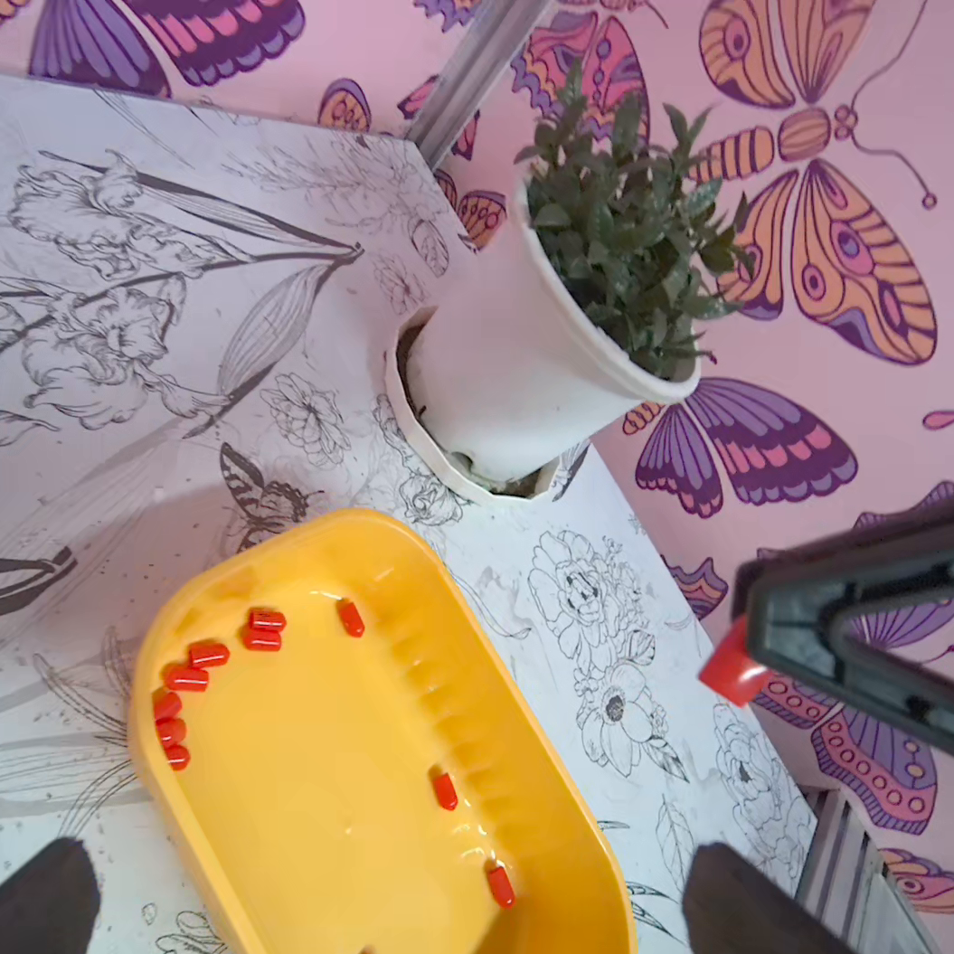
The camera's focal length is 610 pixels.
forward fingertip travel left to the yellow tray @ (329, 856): 12.8 cm.
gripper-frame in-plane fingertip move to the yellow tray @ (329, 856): 3.0 cm to the left; 16.8 cm down.
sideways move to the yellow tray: 3.0 cm to the left.
